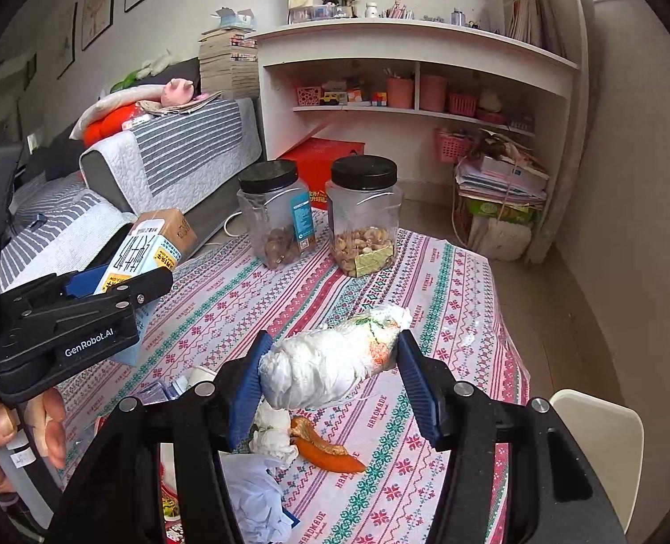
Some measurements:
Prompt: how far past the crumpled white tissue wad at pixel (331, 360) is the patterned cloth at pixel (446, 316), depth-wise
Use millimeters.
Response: About 244 millimetres.

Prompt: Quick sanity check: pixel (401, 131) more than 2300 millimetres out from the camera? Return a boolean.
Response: False

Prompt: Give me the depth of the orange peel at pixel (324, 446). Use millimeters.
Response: About 217 millimetres.

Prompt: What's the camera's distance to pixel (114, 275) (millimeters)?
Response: About 145 millimetres.

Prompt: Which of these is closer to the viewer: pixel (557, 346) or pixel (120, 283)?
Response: Pixel (120, 283).

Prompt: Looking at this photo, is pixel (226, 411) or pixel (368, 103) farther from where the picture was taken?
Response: Pixel (368, 103).

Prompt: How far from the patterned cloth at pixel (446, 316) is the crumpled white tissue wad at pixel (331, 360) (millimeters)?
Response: About 288 millimetres.

